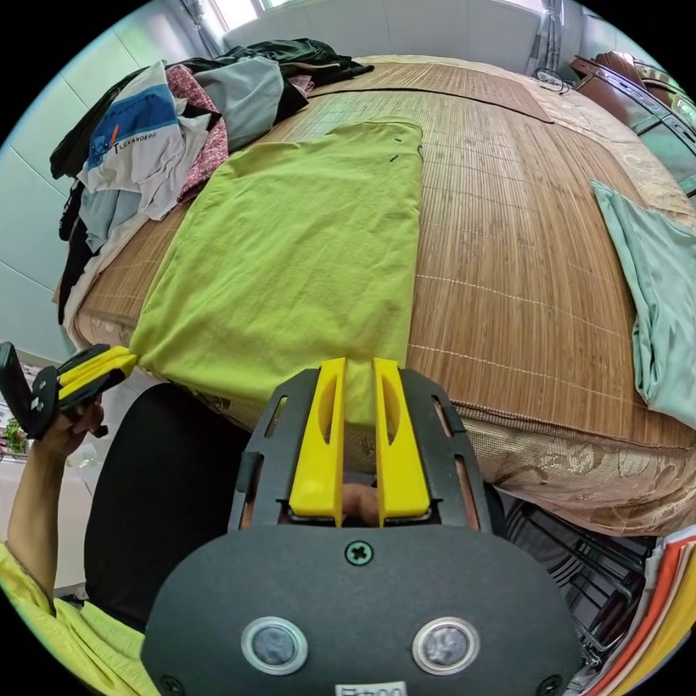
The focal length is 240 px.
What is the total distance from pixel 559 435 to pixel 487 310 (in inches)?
5.06

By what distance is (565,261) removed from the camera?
0.625ft

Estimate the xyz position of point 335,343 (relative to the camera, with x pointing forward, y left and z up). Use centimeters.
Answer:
(19.4, 1.0, 0.4)

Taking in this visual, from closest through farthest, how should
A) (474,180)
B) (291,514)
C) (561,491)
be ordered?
(291,514) < (561,491) < (474,180)

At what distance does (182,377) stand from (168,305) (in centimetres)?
9.5

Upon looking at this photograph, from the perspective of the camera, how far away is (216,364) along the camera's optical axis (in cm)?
21.2

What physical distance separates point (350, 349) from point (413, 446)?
0.12m

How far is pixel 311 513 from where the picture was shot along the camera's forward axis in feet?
0.18

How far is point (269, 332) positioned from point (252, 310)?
32mm

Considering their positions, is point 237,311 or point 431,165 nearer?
point 237,311

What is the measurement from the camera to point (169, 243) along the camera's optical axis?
33.7 cm

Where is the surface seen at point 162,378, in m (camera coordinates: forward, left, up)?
(0.268, 0.255, -0.035)

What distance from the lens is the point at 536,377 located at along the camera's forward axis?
161 mm

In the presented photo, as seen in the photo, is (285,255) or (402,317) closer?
(402,317)

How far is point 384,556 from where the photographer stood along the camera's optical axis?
0.128 ft

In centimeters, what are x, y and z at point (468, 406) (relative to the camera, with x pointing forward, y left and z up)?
(16.5, -9.3, -4.5)

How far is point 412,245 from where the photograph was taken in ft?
0.69

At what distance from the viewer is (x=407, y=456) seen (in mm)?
69

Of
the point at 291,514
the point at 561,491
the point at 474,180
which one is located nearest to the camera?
the point at 291,514

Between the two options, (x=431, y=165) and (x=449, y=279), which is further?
(x=431, y=165)

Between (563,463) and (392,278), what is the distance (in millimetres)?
228

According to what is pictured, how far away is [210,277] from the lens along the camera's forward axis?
9.66 inches

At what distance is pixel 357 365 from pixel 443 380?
2.74 inches
